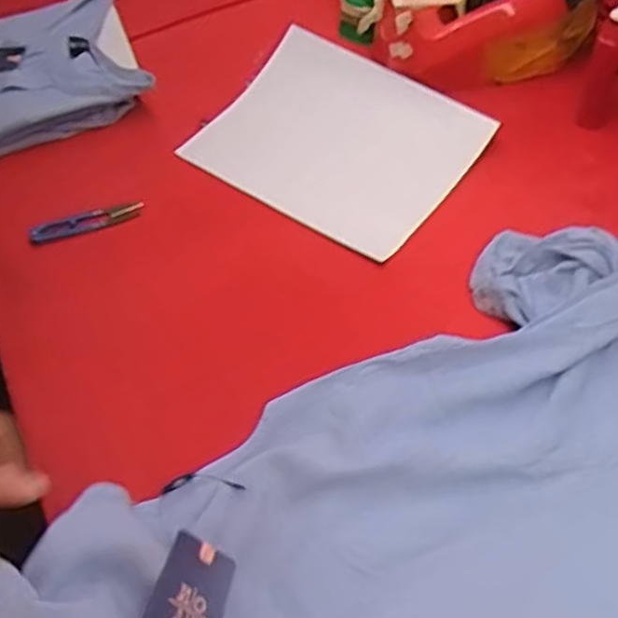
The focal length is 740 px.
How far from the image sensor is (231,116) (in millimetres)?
774

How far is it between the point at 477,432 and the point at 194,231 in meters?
0.329

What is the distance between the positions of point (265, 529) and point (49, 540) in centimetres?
13.7

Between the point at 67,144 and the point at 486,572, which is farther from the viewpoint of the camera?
the point at 67,144

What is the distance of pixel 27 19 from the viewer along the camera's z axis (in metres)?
0.864

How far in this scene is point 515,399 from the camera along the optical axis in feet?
1.835

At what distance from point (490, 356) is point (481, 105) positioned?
322mm

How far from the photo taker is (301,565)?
0.488 m

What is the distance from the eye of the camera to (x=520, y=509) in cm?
51.4

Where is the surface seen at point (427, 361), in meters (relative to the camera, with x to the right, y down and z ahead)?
(0.091, 0.040, 0.573)

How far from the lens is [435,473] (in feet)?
1.727

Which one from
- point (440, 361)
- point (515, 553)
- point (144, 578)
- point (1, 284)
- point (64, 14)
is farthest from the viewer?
point (64, 14)

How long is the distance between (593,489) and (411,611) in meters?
0.153

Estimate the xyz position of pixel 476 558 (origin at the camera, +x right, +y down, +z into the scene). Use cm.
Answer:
(11.1, 16.6, 49.7)

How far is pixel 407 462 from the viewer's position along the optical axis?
1.736 feet

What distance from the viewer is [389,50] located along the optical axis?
0.748 m

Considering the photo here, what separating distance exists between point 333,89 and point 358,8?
0.124m

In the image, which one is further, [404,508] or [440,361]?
[440,361]

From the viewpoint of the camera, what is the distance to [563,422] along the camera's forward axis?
1.795 feet

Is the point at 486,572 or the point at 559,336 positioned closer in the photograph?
the point at 486,572

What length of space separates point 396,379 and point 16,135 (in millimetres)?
466

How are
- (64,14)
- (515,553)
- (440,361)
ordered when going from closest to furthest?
1. (515,553)
2. (440,361)
3. (64,14)

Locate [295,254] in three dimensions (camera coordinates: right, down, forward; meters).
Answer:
(-0.014, -0.054, 0.741)
